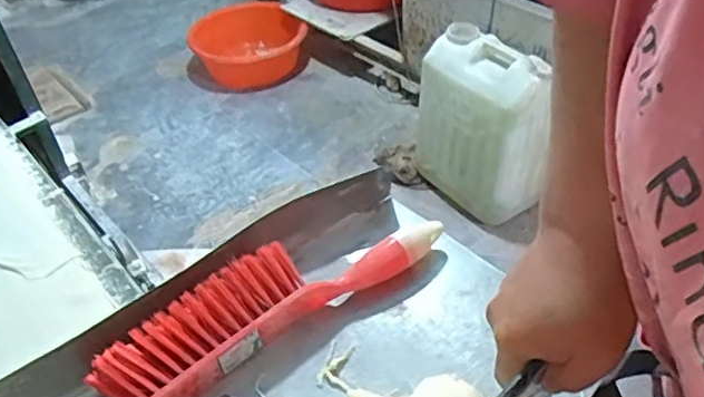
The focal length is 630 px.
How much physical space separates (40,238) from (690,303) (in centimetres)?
103.8

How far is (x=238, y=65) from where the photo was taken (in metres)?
2.039

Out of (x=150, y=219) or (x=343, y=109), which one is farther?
(x=343, y=109)

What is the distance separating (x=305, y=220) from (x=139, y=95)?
5.636 feet

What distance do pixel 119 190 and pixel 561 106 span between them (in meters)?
1.607

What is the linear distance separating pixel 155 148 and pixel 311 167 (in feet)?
1.664

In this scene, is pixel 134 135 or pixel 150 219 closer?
pixel 150 219

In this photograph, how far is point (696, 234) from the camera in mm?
190

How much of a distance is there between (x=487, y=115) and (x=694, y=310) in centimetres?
123.0

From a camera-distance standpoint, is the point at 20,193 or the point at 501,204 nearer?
the point at 20,193

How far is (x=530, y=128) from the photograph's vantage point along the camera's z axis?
1389mm

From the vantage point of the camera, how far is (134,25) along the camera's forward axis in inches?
97.46

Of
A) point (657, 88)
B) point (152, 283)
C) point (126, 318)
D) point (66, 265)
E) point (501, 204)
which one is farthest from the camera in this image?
point (501, 204)

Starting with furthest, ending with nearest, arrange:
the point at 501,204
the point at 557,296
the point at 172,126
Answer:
the point at 172,126 → the point at 501,204 → the point at 557,296

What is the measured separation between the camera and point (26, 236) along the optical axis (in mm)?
1020

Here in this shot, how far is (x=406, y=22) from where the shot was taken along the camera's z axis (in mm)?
1793

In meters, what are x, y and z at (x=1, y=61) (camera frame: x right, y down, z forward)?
(-0.815, -0.318, 1.447)

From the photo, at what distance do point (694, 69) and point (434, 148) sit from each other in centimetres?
141.2

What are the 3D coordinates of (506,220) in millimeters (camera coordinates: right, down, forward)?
(379, 54, 1575)

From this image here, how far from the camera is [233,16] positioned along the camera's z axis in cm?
213.4

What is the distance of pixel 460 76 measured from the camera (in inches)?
55.72

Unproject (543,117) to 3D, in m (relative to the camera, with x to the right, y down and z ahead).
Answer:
(0.411, -0.174, 1.387)

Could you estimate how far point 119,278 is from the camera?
1.015 m
